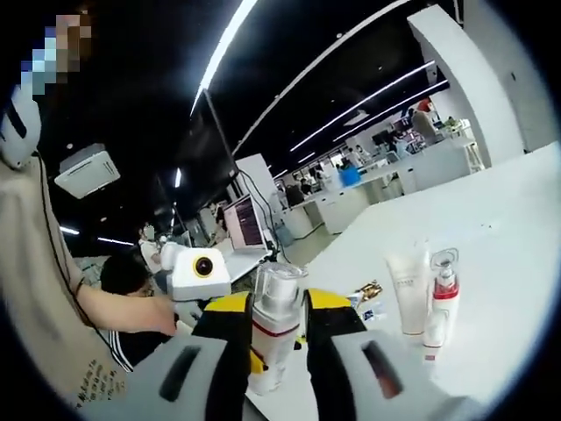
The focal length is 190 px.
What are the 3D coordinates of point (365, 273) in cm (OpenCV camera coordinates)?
(25.4, 18.7, 47.7)

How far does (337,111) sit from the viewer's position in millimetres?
4031

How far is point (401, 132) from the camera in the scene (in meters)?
3.569

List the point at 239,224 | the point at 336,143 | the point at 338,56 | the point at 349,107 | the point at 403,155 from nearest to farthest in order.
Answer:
the point at 239,224 → the point at 338,56 → the point at 403,155 → the point at 349,107 → the point at 336,143

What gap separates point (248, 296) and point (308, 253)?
9.381ft

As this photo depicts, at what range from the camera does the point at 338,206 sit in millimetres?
2827

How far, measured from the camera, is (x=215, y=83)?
199.7 cm

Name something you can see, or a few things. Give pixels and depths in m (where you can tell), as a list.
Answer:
- white table (517, 237)
- clear-capped bottle (274, 326)
- small white bottle (430, 338)
- red-collared bottle (443, 295)
- white tube (408, 290): 0.178 m

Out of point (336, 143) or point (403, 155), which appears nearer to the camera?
point (403, 155)

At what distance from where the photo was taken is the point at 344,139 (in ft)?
16.065

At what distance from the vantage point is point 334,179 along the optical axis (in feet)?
9.740

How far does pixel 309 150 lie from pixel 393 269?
17.664ft

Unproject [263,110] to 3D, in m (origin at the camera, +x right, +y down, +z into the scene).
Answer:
(-0.296, -1.832, 3.072)

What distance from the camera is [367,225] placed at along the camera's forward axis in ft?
2.717

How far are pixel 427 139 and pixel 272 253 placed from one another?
151.97 inches

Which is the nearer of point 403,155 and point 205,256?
point 205,256

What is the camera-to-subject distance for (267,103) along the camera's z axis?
2.902m

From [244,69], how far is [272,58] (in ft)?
1.346
